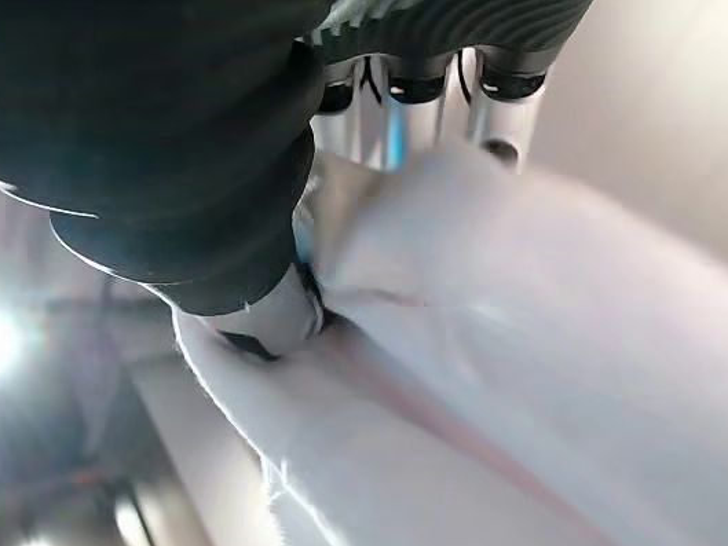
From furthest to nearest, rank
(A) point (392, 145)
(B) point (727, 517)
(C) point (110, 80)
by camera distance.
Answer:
(A) point (392, 145), (B) point (727, 517), (C) point (110, 80)

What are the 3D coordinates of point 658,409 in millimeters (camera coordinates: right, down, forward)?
(67, 31, 101)

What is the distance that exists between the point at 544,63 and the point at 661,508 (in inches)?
4.16

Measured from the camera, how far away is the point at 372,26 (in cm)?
8.8

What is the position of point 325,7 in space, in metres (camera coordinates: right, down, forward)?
(-0.005, -0.034, 0.059)

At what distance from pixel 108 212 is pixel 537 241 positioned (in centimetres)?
9.7

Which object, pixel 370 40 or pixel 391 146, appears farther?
pixel 391 146

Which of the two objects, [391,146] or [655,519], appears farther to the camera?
[391,146]

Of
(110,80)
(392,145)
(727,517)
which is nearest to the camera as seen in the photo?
(110,80)

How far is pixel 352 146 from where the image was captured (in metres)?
0.13

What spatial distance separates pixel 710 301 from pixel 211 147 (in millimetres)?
119

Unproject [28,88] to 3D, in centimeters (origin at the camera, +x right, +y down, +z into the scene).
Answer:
(-3.9, -2.2, 5.0)

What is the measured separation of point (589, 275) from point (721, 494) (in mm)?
54

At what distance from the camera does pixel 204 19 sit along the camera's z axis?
0.166 ft

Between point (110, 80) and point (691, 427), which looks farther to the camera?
point (691, 427)

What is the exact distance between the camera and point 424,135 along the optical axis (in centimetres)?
13.2

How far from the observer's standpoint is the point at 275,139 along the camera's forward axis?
0.232 ft

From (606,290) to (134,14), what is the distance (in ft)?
0.36

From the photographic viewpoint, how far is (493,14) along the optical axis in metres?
0.09

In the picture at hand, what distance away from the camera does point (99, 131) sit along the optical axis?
5.6 centimetres

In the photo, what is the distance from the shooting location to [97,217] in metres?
0.07

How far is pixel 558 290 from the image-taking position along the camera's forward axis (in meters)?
0.11
